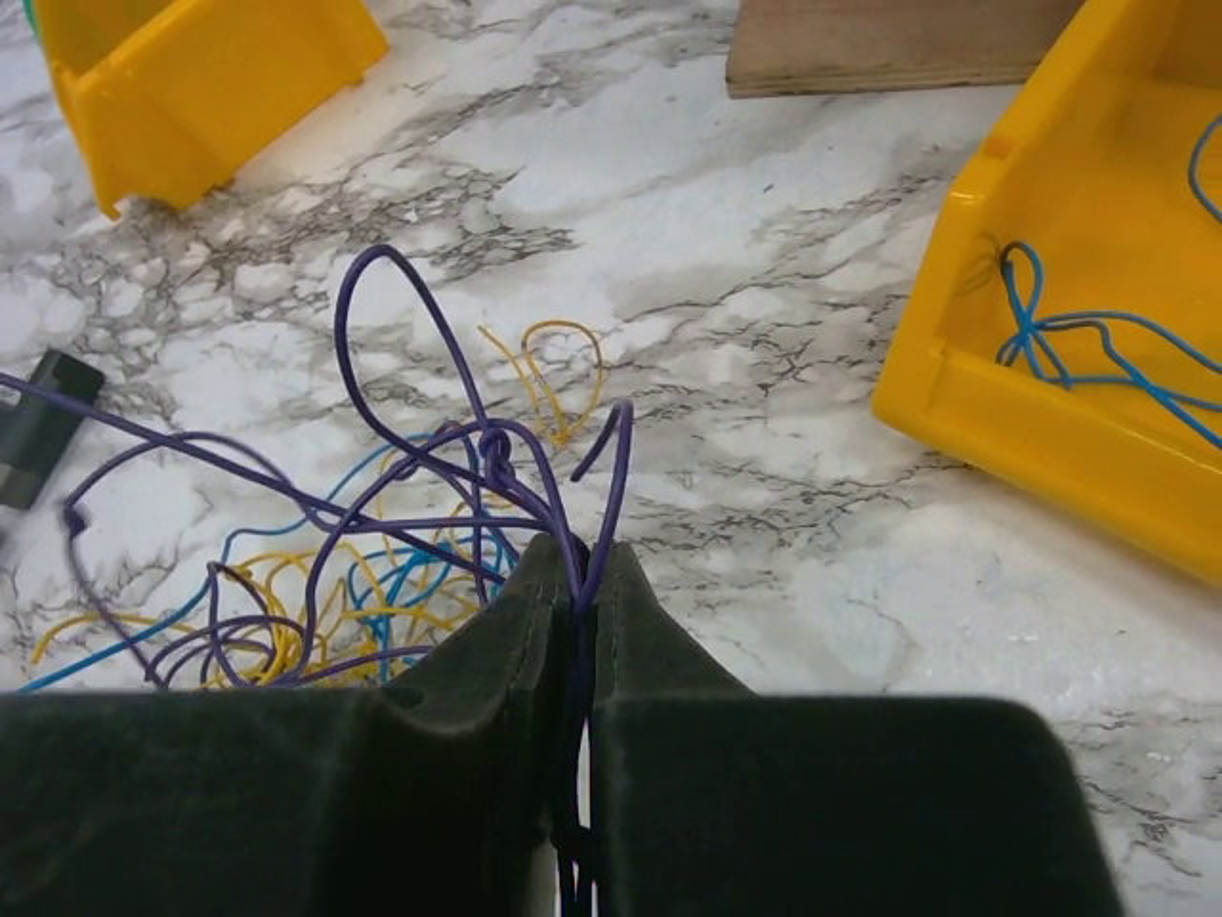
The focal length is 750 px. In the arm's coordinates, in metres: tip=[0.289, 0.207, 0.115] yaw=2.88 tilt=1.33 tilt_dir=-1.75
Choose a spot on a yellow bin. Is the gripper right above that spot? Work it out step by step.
Yellow bin: pixel (176, 90)
Spot straight below the gripper: (695, 655)
Gap right in the picture: about -0.224 m
Gap up in the picture: about 0.268 m
Picture right, in the arm's axes = (cos(yaw), sin(yaw)) = (cos(2.88), sin(2.88)) = (-0.966, 0.259)
Picture up, in the arm's axes = (-sin(yaw), cos(yaw)) = (-0.259, -0.966)
Move = gap right * picture right + gap up * picture up = -0.224 * (-0.966, 0.259) + 0.268 * (-0.259, -0.966) = (0.147, -0.317) m
New position = tip + move = (0.289, 0.207) + (0.147, -0.317) = (0.436, -0.110) m
Length of the move = sqrt(0.147^2 + (-0.317)^2) = 0.349 m
Lined up (within 0.02 m)? 0.349 >= 0.02, so no
